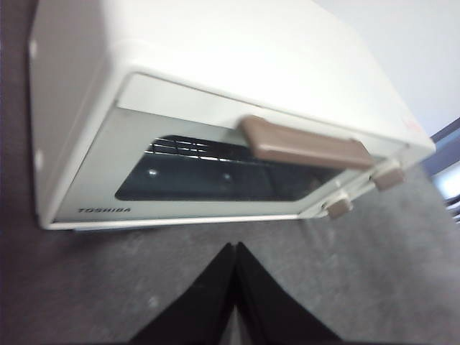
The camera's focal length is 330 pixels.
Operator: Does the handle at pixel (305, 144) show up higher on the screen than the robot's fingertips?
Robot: Yes.
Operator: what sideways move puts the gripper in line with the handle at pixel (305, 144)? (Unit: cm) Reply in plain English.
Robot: Should be 4.6 centimetres to the right.
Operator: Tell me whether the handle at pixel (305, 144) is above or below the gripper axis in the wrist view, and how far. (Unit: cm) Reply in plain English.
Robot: Nudge it 1.2 centimetres up.
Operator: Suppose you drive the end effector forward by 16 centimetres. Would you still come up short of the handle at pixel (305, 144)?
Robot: No
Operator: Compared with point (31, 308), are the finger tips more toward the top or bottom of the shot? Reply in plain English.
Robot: The finger tips are closer to the top edge than point (31, 308).
